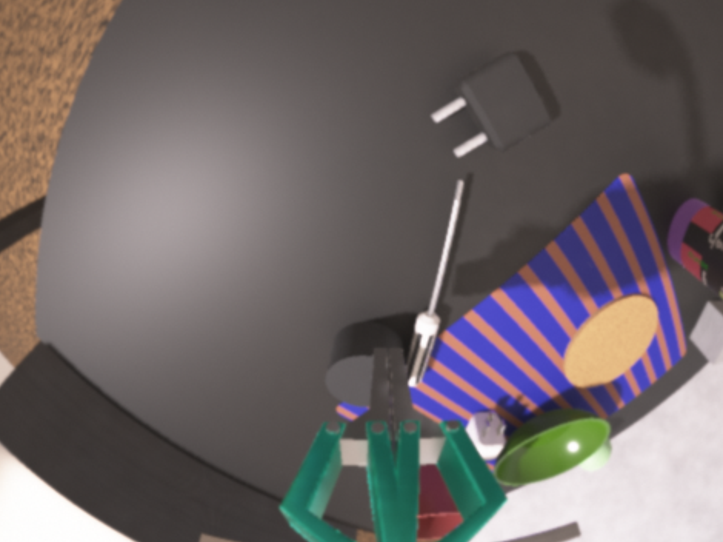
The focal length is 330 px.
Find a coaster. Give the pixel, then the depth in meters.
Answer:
[611,341], 0.193 meters

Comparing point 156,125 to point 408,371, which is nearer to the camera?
point 156,125

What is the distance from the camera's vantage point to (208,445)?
0.999 ft

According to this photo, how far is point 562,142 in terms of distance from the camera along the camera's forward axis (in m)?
0.14

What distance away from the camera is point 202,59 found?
0.13m

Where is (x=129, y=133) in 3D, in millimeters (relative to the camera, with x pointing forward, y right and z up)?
(146, -137, 82)

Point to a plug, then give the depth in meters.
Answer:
(483, 438), 0.216 meters

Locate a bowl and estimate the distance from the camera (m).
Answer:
(549, 447), 0.259 m

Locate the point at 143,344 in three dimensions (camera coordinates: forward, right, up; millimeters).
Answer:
(230, -186, -62)

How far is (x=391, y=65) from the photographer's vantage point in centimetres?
12.9

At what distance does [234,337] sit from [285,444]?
0.459ft

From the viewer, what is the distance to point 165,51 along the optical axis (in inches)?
4.89

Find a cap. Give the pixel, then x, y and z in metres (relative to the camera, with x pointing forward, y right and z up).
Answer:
(357, 361), at (0.175, -0.002, -0.050)

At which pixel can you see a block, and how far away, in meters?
(714,330), 0.164 meters

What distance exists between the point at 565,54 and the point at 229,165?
0.18 meters

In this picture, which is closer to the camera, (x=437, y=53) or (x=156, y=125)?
(x=437, y=53)

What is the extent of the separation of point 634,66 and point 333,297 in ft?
0.75

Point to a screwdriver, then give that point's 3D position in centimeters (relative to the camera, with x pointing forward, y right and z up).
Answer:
(429, 319), at (18.2, 3.9, -2.8)

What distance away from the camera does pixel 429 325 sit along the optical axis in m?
0.18

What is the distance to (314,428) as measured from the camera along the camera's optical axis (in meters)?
0.26

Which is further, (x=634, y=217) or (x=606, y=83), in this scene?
(x=634, y=217)

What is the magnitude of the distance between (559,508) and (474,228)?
69.5 cm

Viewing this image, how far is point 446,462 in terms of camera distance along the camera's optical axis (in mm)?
99
